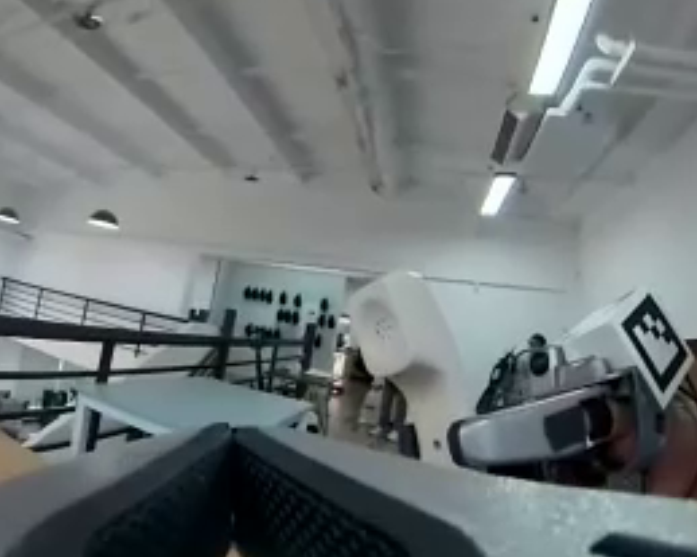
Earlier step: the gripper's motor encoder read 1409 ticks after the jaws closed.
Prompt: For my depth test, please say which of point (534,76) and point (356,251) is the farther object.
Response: point (356,251)

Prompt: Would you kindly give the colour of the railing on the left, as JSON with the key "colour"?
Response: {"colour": "black"}

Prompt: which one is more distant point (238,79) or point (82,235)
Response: point (82,235)

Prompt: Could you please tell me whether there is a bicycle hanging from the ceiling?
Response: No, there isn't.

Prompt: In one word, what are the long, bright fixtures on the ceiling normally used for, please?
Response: Lighting

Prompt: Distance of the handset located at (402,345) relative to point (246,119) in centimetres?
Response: 524

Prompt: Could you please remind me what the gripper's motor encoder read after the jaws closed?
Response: 1409 ticks

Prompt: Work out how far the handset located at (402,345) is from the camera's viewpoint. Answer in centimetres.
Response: 23

